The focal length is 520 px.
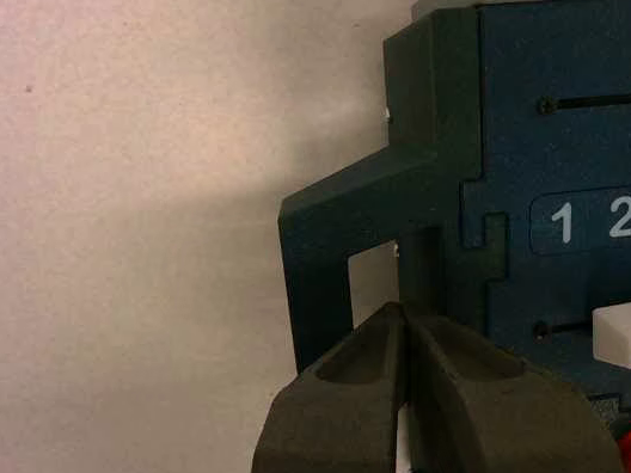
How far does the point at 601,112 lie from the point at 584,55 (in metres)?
0.012

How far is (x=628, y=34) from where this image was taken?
0.311ft

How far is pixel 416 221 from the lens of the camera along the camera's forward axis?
0.350 feet

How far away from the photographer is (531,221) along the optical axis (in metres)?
0.105

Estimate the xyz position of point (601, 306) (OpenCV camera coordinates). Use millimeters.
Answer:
(65, 16, 111)

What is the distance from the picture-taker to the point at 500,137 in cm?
10.1

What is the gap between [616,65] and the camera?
0.317 ft

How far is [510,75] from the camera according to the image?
9.8 cm

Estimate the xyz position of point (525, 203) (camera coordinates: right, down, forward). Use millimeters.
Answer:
(44, -7, 104)

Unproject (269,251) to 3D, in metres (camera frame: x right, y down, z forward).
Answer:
(-0.014, 0.005, 0.167)

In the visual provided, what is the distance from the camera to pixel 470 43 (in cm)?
9.7

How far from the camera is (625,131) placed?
0.329 ft

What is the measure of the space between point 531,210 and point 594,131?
21mm

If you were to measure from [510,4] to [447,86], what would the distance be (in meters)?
0.019

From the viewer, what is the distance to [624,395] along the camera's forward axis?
0.120 metres
